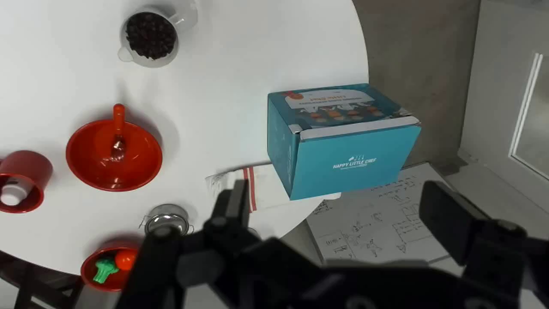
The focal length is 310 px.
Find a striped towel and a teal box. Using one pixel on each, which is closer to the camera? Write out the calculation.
Striped towel: pixel (266, 188), depth ≈ 78.6 cm
Teal box: pixel (352, 165), depth ≈ 57.1 cm
Depths: 57.1 < 78.6
Closer: teal box
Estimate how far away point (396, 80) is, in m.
1.687
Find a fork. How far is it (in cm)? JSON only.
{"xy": [119, 121], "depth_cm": 51.9}
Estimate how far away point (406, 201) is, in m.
1.713
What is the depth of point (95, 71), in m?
0.539
